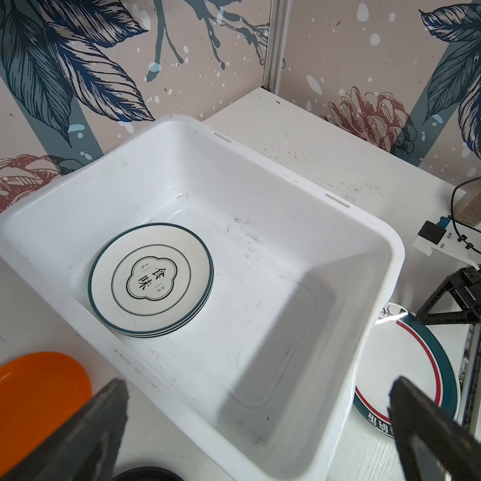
If you stood in front of the camera, facing it, which way, left or right, would you turn your head to look straight at the top white plate seen at (151, 279)? -> right
Which side of centre, right or left, is the only one the top white plate seen at (151, 279) is absent from? -> right
